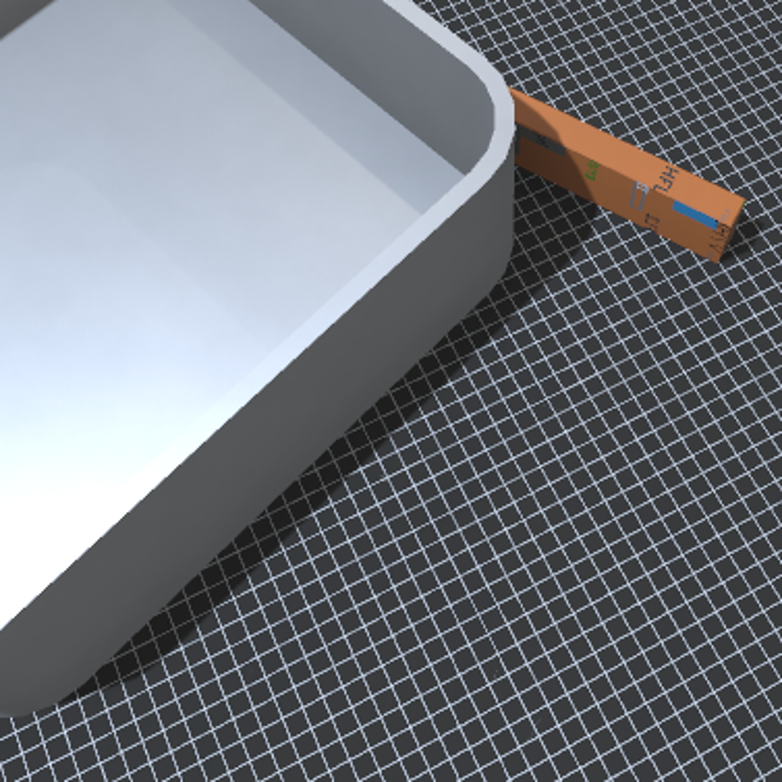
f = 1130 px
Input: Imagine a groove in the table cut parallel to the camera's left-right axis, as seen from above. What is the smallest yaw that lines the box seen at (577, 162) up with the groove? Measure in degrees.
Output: 32 degrees.
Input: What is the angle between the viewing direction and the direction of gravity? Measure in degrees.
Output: 21 degrees.
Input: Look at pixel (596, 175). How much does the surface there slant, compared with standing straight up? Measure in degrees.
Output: 1 degree.
